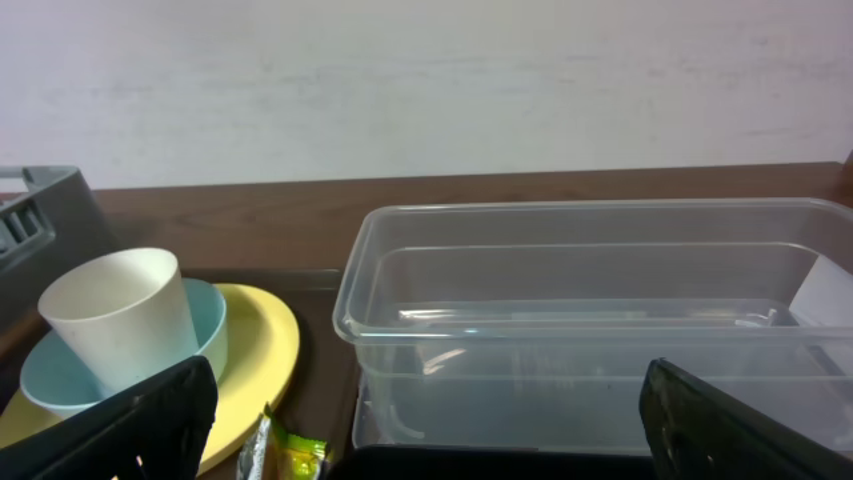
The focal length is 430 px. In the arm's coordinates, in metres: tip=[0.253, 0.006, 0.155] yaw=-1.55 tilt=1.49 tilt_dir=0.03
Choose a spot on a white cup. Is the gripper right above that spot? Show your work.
White cup: at (125, 346)
Where the gripper would land: below the image
Offset right in the image ~ -0.184 m
Offset up in the image ~ 0.121 m
Image right, in the arm's axes = (cos(yaw), sin(yaw)) = (cos(-1.55), sin(-1.55)) = (0.021, -1.000)
Image up, in the arm's axes = (-sin(yaw), cos(yaw)) = (1.000, 0.021)
Move = offset right * image right + offset up * image up = -0.184 * (0.021, -1.000) + 0.121 * (1.000, 0.021) = (0.117, 0.187) m
Target = tip + move = (0.253, 0.006) + (0.117, 0.187) = (0.370, 0.193) m
Distance to move = sqrt(0.117**2 + 0.187**2) = 0.221 m
Lined up (within 0.02 m)? 0.221 >= 0.02, so no
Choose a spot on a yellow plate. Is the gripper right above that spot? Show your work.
Yellow plate: at (261, 320)
Where the gripper would land: below the image
Offset right in the image ~ -0.146 m
Offset up in the image ~ 0.204 m
Image right, in the arm's axes = (cos(yaw), sin(yaw)) = (cos(-1.55), sin(-1.55)) = (0.021, -1.000)
Image up, in the arm's axes = (-sin(yaw), cos(yaw)) = (1.000, 0.021)
Move = offset right * image right + offset up * image up = -0.146 * (0.021, -1.000) + 0.204 * (1.000, 0.021) = (0.201, 0.150) m
Target = tip + move = (0.253, 0.006) + (0.201, 0.150) = (0.454, 0.156) m
Distance to move = sqrt(0.201**2 + 0.150**2) = 0.251 m
Lined up (within 0.02 m)? 0.251 >= 0.02, so no
